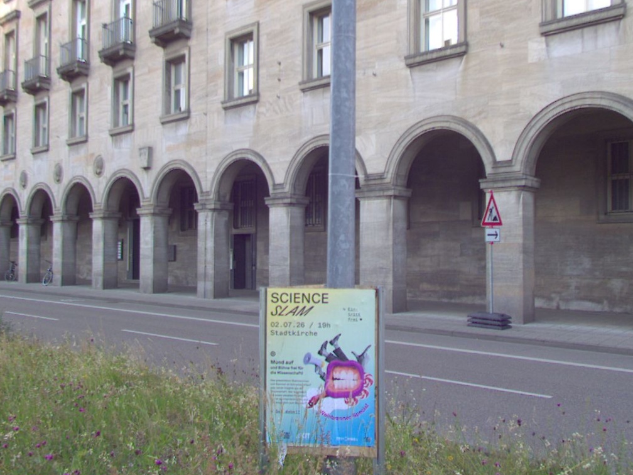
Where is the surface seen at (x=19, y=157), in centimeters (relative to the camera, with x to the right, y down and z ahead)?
(-1522, -398, 3185)

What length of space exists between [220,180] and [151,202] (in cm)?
400

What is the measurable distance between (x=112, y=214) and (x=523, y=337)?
63.6ft

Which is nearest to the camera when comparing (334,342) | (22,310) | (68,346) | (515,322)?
(68,346)

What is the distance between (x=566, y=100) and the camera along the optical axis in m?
13.8

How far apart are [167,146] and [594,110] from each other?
15148 mm

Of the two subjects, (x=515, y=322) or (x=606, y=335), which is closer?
(x=606, y=335)

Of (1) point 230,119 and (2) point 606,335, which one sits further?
(1) point 230,119

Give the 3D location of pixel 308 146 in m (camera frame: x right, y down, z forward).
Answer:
(-0.27, -2.66, 18.71)

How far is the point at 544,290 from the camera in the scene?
692 inches

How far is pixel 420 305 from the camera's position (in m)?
19.1

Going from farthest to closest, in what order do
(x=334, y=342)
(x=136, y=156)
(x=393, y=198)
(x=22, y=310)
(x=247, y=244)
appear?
(x=247, y=244) → (x=136, y=156) → (x=22, y=310) → (x=393, y=198) → (x=334, y=342)

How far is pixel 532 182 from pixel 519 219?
92 cm

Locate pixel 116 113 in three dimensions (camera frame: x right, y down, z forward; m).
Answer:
(-8.41, -5.05, 26.14)

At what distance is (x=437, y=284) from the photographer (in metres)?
19.8

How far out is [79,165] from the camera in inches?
1096

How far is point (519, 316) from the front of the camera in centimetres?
1445

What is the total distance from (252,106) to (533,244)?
10169mm

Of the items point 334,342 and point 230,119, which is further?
point 230,119

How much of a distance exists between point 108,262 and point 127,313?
8.92 m

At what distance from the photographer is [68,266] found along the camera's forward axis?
2899cm

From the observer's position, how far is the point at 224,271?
72.1ft

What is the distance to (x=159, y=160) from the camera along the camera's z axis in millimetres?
23830
